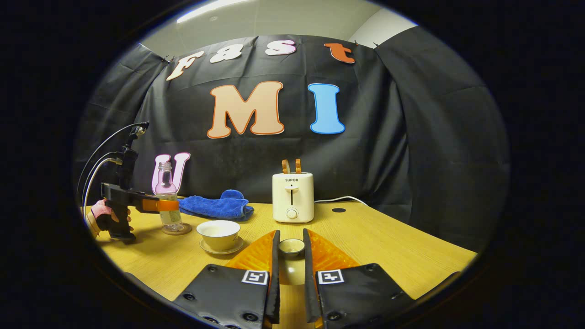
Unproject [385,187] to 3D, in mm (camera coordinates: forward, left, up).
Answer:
(607, -448, -104)

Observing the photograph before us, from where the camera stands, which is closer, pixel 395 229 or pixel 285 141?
pixel 395 229

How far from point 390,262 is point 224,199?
556mm

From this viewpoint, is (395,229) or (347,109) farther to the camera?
(347,109)

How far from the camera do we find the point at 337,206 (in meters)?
0.599

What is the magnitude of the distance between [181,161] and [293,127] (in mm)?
642

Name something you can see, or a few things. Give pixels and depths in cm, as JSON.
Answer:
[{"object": "toaster", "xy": [292, 197], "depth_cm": 41.6}, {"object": "small teacup lid", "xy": [292, 247], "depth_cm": 11.9}]

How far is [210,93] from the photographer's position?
0.631 m

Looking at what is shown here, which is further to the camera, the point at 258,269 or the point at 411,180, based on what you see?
the point at 411,180

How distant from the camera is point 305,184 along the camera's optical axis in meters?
0.414

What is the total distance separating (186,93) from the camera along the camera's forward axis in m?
0.627

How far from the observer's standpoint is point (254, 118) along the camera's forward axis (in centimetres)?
65.4

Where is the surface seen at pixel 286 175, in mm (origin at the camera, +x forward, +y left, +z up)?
(427, 19, -24)

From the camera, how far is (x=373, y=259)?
0.587 ft

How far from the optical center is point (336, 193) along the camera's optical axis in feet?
2.169

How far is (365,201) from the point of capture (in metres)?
0.644

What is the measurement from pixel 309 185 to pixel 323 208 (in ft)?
0.725

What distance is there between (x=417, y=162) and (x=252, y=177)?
2.569ft
